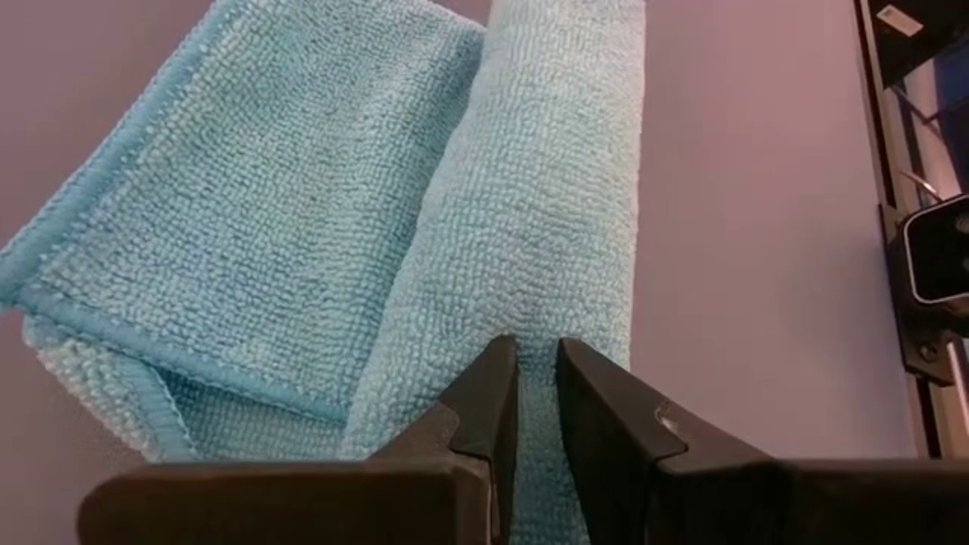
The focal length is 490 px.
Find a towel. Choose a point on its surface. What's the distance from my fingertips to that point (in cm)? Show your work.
Where the fingertips would meet: at (534, 362), depth ≈ 11.0 cm
Towel: at (344, 209), depth ≈ 13.1 cm
Ahead = object depth - fingertip depth = 13.1 - 11.0 = 2.1 cm
Right of the fingertips ≈ -4.9 cm
Down from the fingertips ≈ -3.7 cm
Straight-line distance = √(ahead² + right² + down²) = √(2.1² + (-4.9)² + (-3.7)²) = 6.5 cm
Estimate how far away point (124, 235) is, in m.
0.108
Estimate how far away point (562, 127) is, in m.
0.125
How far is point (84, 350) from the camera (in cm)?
9.8
